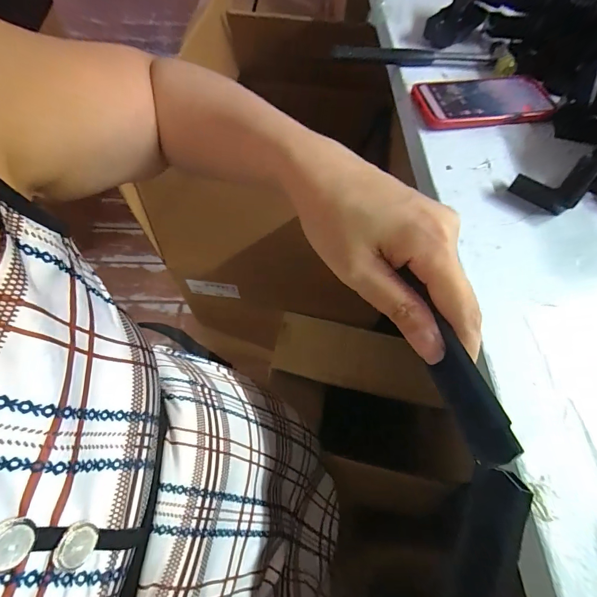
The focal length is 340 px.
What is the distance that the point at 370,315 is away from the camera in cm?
67.2

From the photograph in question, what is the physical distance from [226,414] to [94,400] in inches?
6.93

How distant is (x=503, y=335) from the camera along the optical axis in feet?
0.900

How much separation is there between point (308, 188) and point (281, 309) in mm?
529

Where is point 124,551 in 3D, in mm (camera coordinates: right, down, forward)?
(-106, 154, 207)

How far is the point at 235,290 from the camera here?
66.0 centimetres

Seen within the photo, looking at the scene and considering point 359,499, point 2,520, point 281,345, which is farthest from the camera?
point 281,345

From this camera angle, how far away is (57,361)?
6.93 inches

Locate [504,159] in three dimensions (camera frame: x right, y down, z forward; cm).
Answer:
(23.0, -15.5, 37.9)

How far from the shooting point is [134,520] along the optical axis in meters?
0.217

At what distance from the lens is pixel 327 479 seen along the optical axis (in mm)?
536

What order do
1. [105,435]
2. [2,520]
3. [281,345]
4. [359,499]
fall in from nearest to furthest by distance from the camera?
[2,520], [105,435], [359,499], [281,345]

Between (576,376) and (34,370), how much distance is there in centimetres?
35.7

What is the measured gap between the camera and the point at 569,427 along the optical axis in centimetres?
24.3

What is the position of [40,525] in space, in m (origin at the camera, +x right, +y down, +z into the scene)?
(-0.128, 0.113, 0.169)

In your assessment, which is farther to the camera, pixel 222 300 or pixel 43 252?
pixel 222 300

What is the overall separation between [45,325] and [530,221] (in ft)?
1.327

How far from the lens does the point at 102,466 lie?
7.93 inches

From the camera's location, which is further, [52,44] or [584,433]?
[584,433]

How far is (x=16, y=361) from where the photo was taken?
0.163 m

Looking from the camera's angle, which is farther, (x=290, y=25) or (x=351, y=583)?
(x=290, y=25)

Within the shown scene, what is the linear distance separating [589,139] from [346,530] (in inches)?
24.78

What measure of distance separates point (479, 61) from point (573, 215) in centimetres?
26.8
